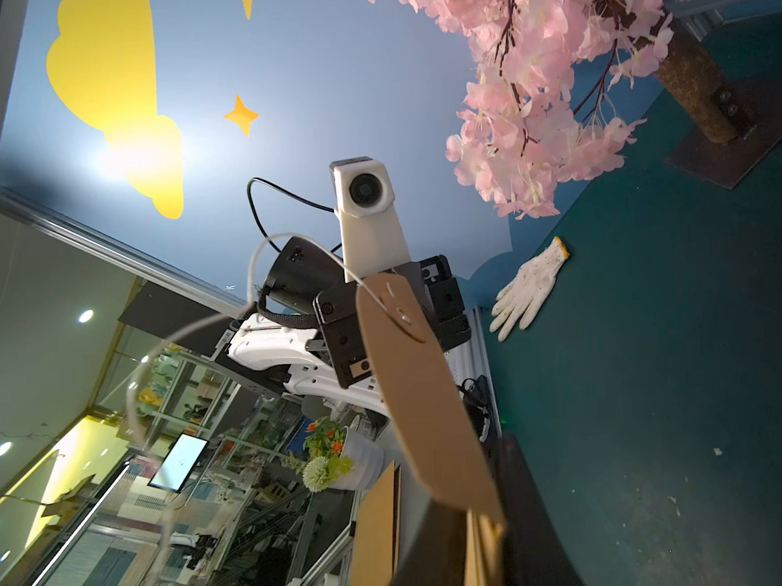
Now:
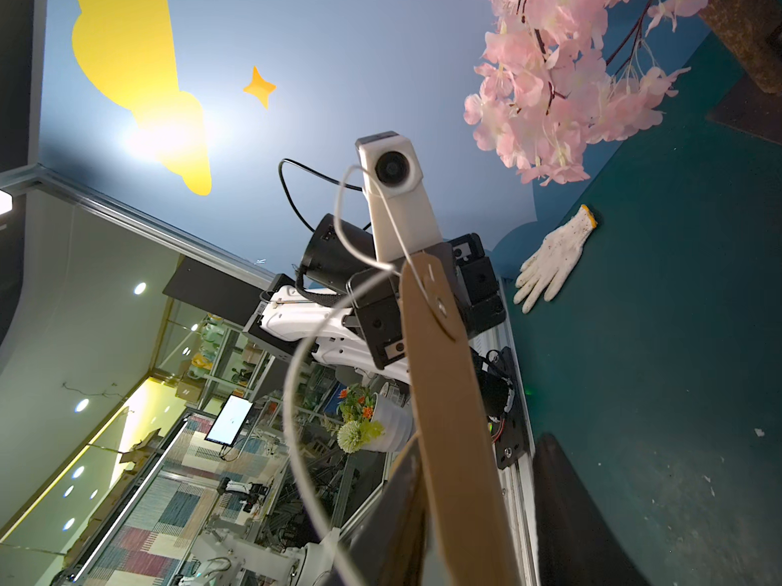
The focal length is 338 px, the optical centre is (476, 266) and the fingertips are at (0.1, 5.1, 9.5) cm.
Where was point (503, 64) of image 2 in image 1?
[482, 110]
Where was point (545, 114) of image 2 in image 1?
[519, 156]
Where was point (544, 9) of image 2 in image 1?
[518, 66]
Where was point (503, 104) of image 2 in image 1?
[482, 145]
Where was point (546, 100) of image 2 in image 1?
[520, 144]
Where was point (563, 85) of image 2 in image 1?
[536, 132]
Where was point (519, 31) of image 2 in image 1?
[496, 82]
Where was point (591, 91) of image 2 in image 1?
[561, 136]
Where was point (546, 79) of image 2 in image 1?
[521, 126]
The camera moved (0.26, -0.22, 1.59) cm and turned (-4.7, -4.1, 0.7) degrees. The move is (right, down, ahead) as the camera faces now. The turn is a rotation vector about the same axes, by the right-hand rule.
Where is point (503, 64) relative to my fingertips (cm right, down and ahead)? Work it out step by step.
In image 1: (482, 110)
Lens distortion: small, but non-square pixels can throw off triangulation
Depth by eye: about 25.8 cm
Right of the camera: about 2.0 cm
Down from the camera: about -14.3 cm
From the fingertips = (right, down, depth) - fingertips = (2.0, -14.3, 25.8) - (0.1, 5.1, 9.5) = (1.9, -19.4, 16.3) cm
Between the fingers? no
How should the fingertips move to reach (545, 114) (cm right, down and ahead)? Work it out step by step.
In image 1: (519, 156)
Lens distortion: small
Without the rotation = (519, 156) rotated by (4.7, 4.1, -0.7) degrees = (544, 122)
Shift in y = 122 - 114 = 8 px, too small to triangulate
Depth by eye: about 26.0 cm
Right of the camera: about 5.3 cm
Down from the camera: about -10.8 cm
From the fingertips = (right, down, depth) - fingertips = (5.3, -10.8, 26.0) - (0.1, 5.1, 9.5) = (5.2, -15.9, 16.5) cm
Between the fingers? no
